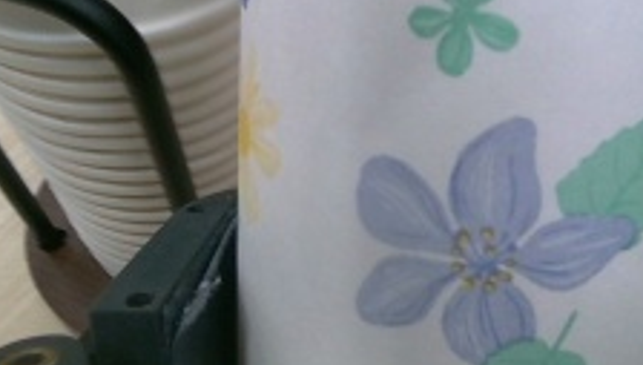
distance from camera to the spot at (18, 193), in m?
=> Around 0.189 m
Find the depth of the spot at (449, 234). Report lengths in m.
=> Around 0.052 m
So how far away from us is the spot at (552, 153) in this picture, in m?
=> Around 0.050 m
